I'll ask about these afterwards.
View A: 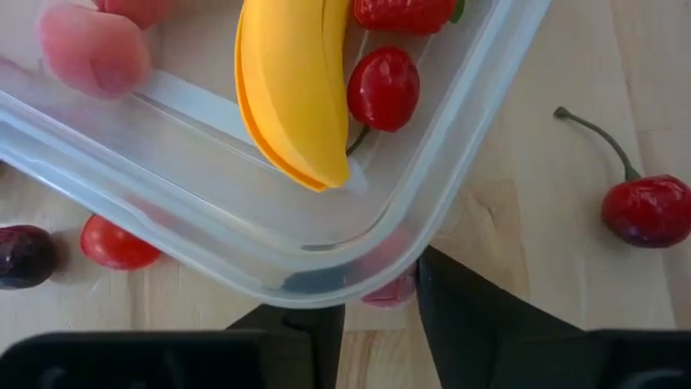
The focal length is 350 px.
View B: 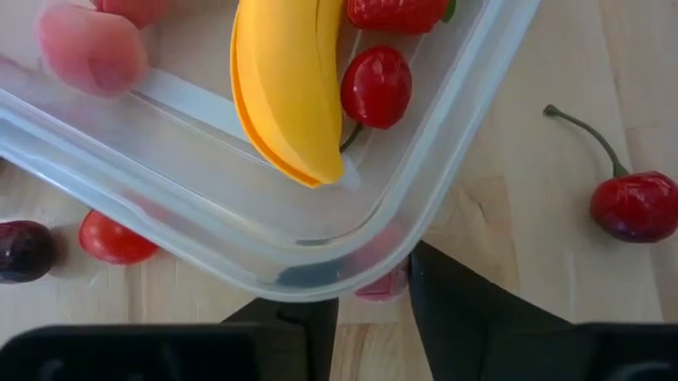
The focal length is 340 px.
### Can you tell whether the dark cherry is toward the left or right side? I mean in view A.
left

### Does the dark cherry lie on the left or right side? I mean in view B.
left

